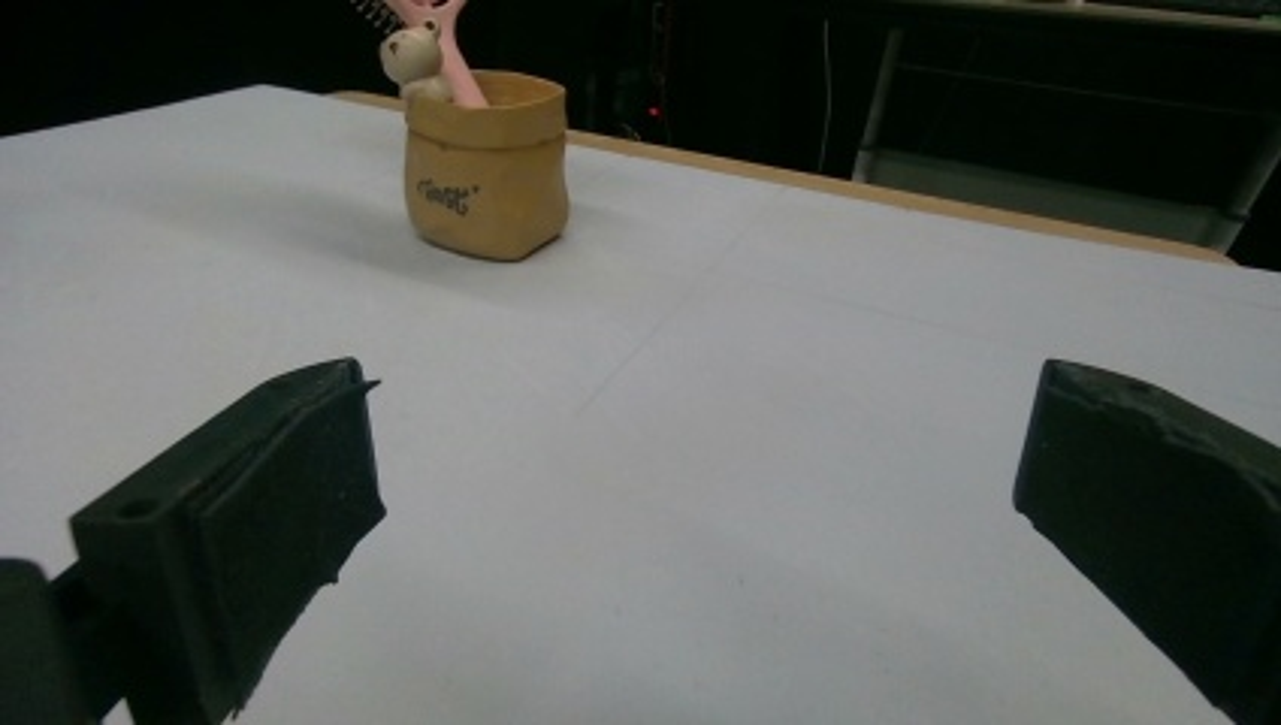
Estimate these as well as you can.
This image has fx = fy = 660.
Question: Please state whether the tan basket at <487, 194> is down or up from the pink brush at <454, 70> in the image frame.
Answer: Down.

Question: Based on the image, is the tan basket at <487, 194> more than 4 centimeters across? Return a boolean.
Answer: True

